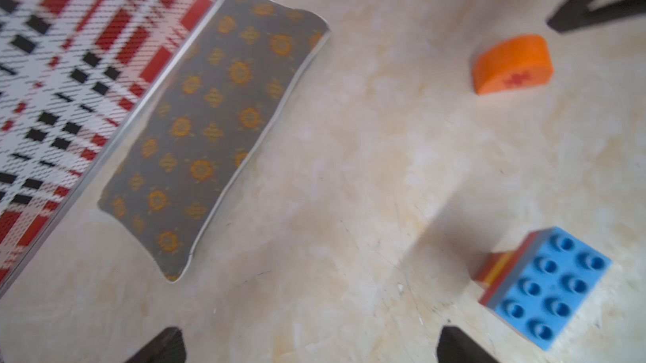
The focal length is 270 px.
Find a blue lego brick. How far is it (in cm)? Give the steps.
Pixel: (559, 269)
Edge pixels: (515, 328), (580, 241)
Size in the image = √((580 - 515)² + (328 - 241)²) = 109 px
True size ≈ 6.3 cm
Distance = focal length · true size / size in the image = 270 · 6.3 / 109 = 15.6 cm
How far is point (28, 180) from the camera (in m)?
0.439
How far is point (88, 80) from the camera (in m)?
0.426
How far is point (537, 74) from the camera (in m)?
0.260
